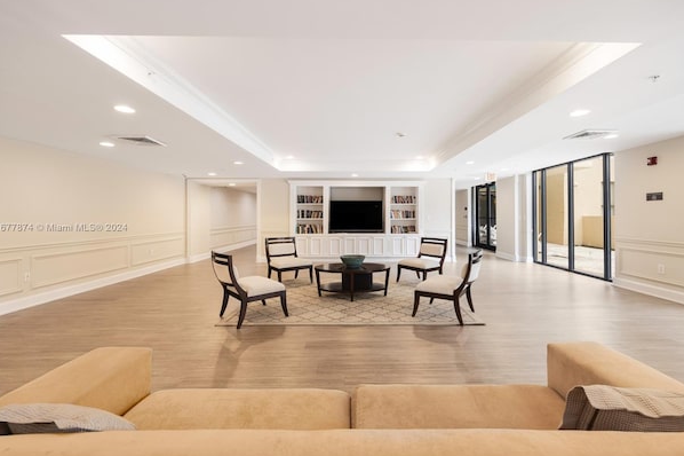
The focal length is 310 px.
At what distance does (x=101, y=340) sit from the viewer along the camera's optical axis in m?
3.33

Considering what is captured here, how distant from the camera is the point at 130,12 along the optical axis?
1.78 meters

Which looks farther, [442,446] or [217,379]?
[217,379]

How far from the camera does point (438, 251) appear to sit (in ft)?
19.7

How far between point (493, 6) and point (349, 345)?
9.62 feet

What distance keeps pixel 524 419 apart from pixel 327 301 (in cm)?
353

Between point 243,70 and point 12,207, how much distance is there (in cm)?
418

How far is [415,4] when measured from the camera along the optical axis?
5.62 ft

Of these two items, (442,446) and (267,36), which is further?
(267,36)

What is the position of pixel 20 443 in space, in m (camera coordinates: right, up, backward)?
(-0.69, -0.46, -0.67)

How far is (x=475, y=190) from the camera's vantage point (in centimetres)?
1227

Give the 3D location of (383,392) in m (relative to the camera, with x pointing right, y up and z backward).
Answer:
(0.20, -0.80, -1.49)

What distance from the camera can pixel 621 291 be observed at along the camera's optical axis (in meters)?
5.19

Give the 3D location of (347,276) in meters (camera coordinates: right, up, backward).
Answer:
(0.09, -0.79, -4.96)

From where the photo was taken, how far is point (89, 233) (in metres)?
5.70

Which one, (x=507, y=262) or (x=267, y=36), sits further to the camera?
(x=507, y=262)

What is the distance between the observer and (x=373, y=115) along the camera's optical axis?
14.4ft

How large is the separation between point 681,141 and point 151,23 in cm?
683

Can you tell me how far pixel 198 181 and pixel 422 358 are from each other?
27.4ft

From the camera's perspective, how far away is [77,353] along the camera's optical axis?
3.02 metres

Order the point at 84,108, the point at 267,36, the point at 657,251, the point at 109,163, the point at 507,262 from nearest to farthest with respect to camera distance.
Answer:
1. the point at 267,36
2. the point at 84,108
3. the point at 657,251
4. the point at 109,163
5. the point at 507,262

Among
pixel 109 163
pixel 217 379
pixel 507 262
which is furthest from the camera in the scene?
pixel 507 262

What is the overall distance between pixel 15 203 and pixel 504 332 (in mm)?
6806
